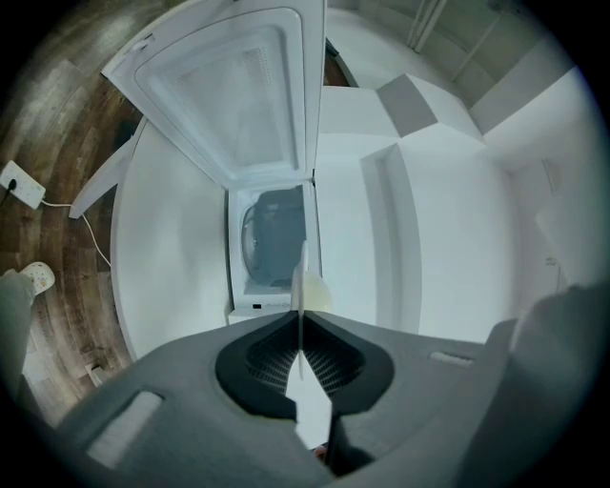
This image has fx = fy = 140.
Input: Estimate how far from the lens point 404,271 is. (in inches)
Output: Approximately 25.8 in
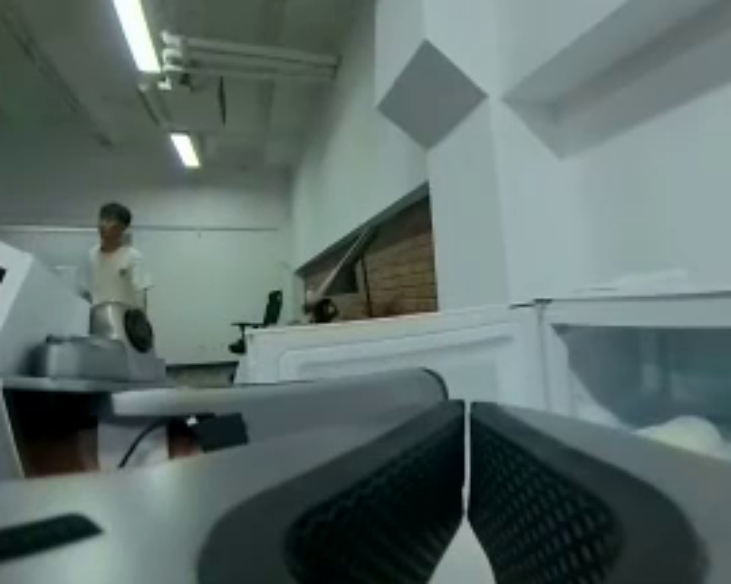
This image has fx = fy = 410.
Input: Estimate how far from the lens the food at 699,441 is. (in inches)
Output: Approximately 14.2 in
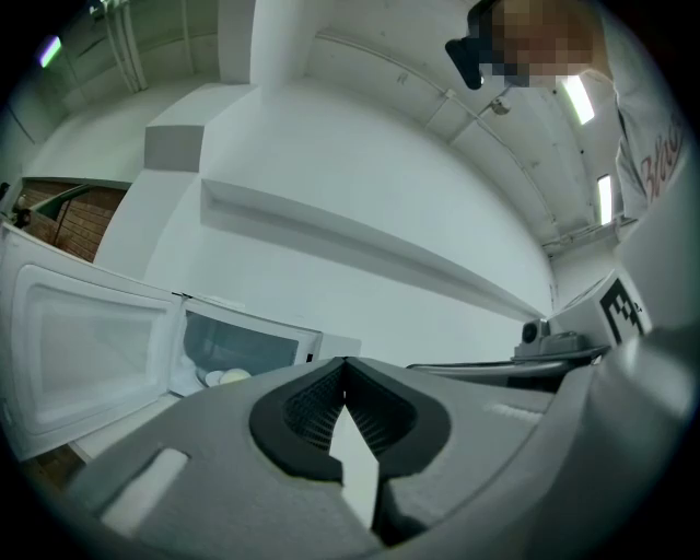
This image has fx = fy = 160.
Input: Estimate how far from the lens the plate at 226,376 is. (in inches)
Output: Approximately 12.8 in
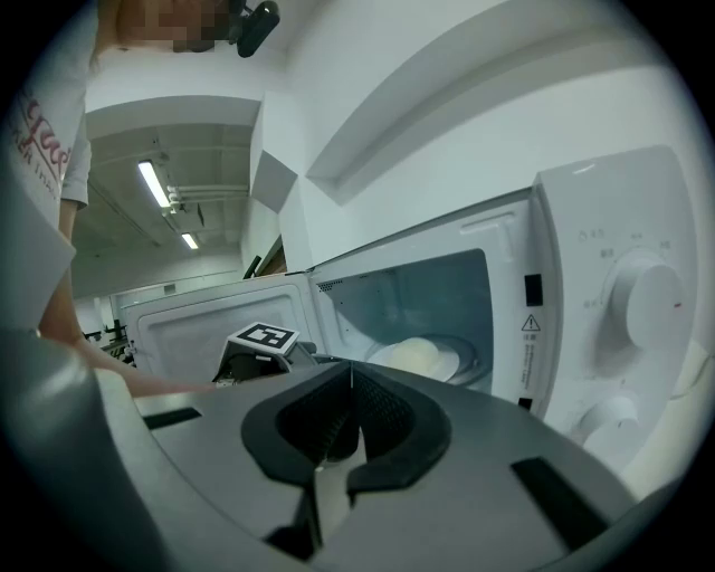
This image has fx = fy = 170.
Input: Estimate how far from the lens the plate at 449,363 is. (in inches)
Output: Approximately 8.9 in
